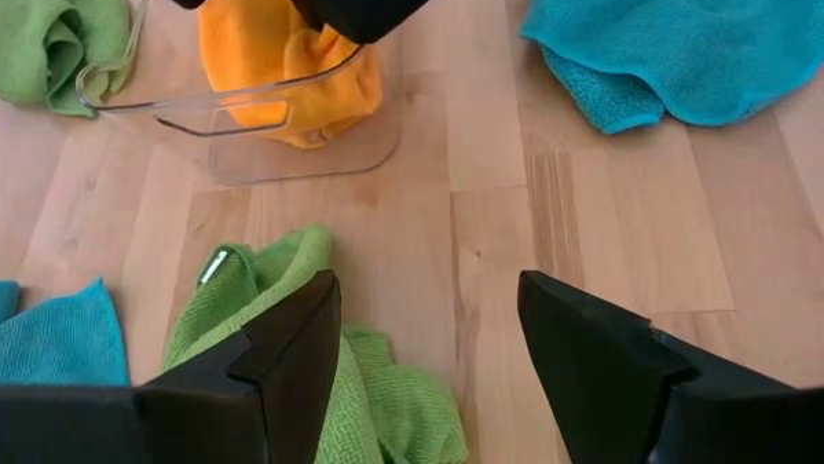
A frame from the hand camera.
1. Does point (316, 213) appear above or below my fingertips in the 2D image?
above
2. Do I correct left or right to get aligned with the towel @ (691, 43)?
right
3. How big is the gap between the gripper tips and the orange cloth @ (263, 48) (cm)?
24.1 cm
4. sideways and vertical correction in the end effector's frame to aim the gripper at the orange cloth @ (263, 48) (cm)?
left 9.2 cm / up 6.2 cm
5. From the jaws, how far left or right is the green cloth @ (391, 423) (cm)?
left 0.9 cm
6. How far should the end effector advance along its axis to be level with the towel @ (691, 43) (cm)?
18.2 cm
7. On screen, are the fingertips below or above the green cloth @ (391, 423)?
above
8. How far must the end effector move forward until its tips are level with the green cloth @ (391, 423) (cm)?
5.9 cm
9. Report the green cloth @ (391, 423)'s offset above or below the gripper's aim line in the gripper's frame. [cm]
down 9.7 cm
